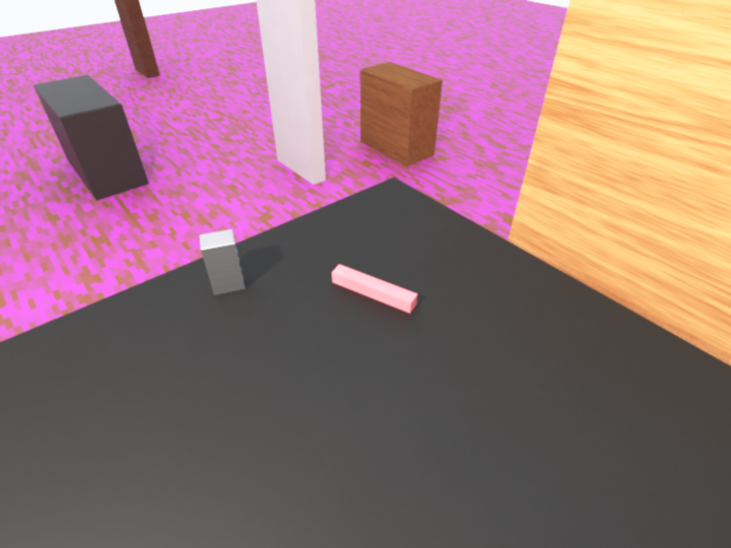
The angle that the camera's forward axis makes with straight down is 49°.
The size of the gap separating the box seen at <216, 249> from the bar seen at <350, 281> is 3.2 in.
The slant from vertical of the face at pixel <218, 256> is 0°.
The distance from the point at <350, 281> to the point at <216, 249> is 4.8 in.
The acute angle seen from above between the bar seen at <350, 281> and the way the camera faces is 60°.
